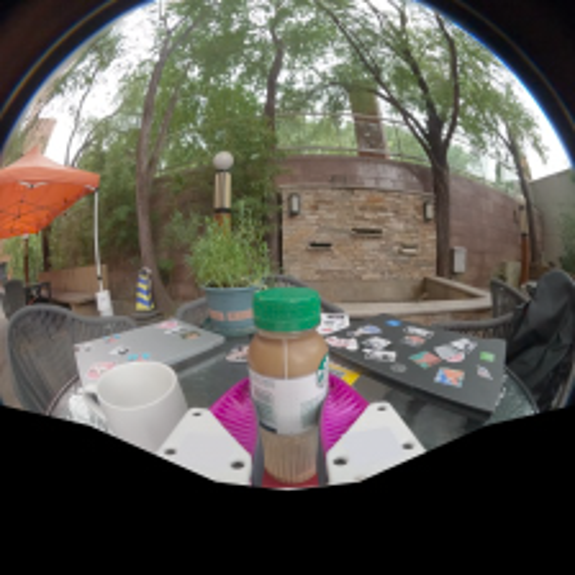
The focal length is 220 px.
(1) Estimate how far from the lens point (255, 152) is. No need to be exact.
Solution: about 8 feet
(2) Estimate how far from the lens point (388, 163) is. No need to be exact.
Solution: about 10 feet
(3) Estimate how far from the lens point (345, 132) is. No need to be exact.
Solution: about 10 feet
(4) Estimate how far from the lens point (447, 250) is. No need to be exact.
Solution: about 10 feet
(5) Estimate how far from the lens point (414, 198) is. No need to be exact.
Solution: about 10 feet
(6) Which is the more distant of point (132, 386) and point (224, 468)?
Solution: point (132, 386)
